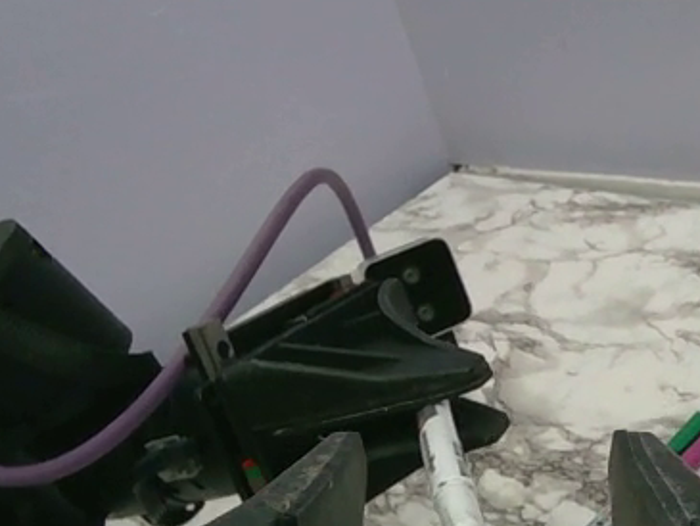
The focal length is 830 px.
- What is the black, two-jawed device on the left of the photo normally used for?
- Gripping and holding objects
- Which one is deeper in the image, the spot at column 85, row 502 or the spot at column 127, row 73?
- The spot at column 127, row 73 is farther.
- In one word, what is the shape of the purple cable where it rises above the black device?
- Curved
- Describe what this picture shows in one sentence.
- A black robotic gripper with a purple cable holds a white, pen-like object over a white marble-patterned surface, with plain grey walls behind it.
- Okay, the white pen located at column 443, row 475 versus the spot at column 100, row 334: which one's closer to the camera?
- The white pen located at column 443, row 475 is nearer.
